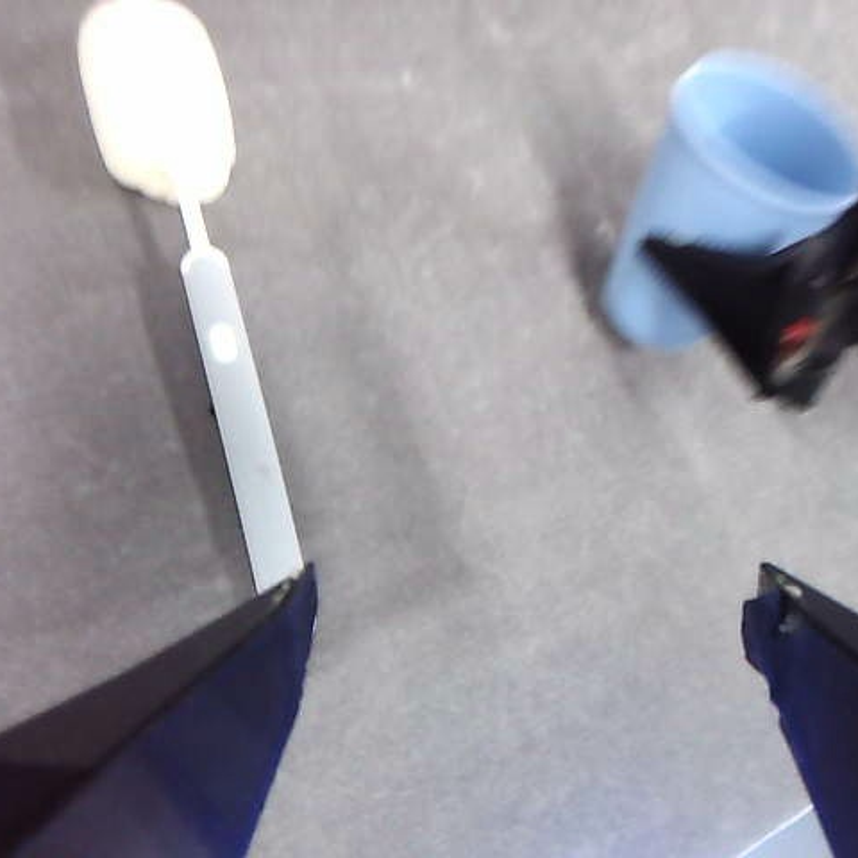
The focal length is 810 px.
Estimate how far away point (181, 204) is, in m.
0.35
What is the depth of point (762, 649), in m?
0.11
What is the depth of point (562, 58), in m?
0.50
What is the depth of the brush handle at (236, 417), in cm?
30.4
